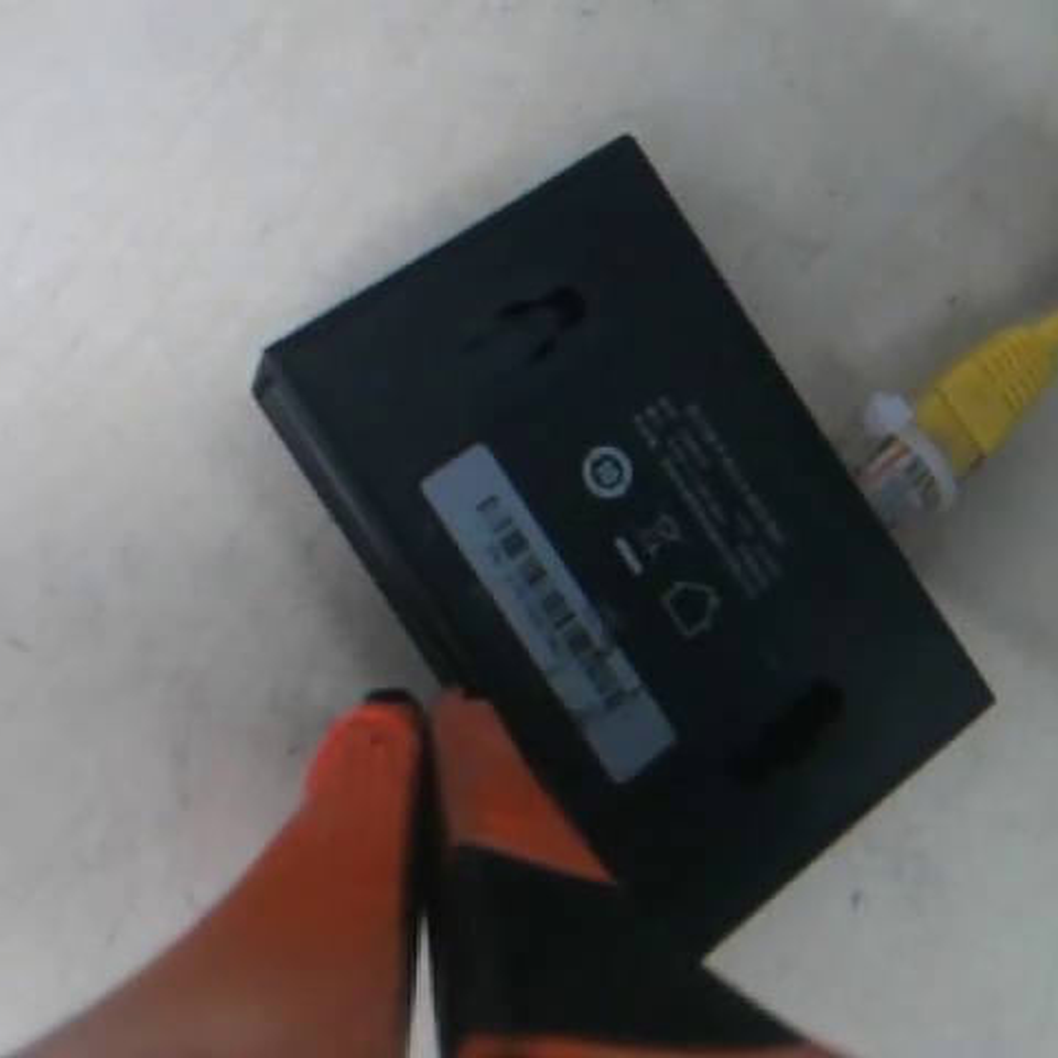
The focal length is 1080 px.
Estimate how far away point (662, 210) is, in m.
0.12
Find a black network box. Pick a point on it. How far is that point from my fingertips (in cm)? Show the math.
Where the fingertips would meet: at (434, 769), depth ≈ 12.0 cm
Black network box: at (622, 532), depth ≈ 11.8 cm
Forward = object depth − fingertip depth = 11.8 − 12.0 = -0.2 cm
Right of the fingertips ≈ 2.0 cm
Down from the fingertips ≈ -2.6 cm
Straight-line distance = √(forward² + right² + down²) = √((-0.2)² + 2.0² + (-2.6)²) = 3.3 cm
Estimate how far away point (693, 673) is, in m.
0.12
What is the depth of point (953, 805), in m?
0.15
